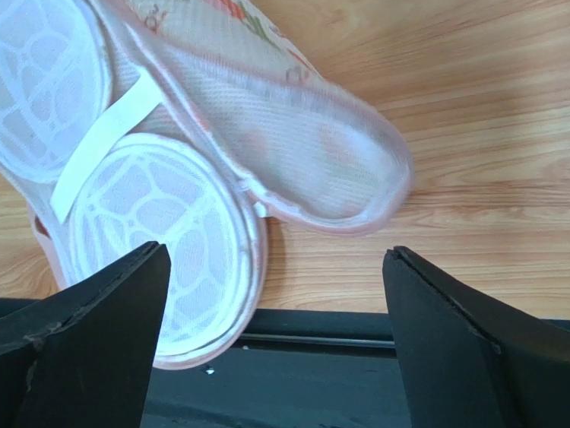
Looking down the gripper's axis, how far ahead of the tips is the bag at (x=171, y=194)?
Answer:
0.126 m
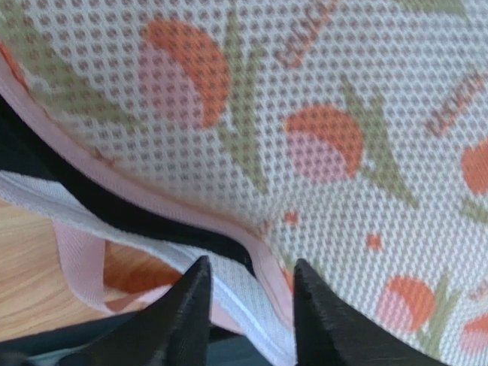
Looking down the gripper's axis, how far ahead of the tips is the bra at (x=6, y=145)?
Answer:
0.017 m
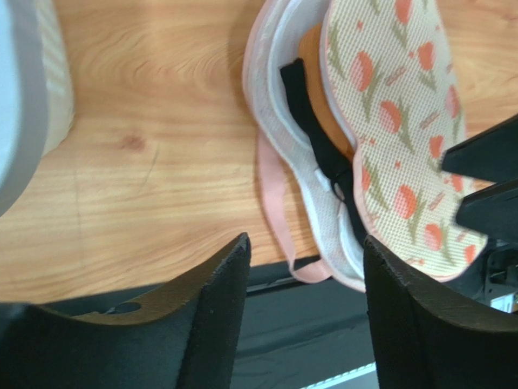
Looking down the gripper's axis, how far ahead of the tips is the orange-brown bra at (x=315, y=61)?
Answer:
0.168 m
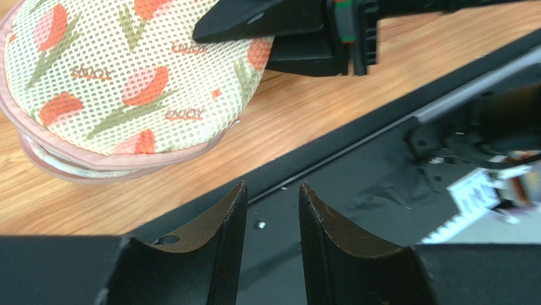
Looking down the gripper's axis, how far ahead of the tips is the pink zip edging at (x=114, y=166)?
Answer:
0.010 m
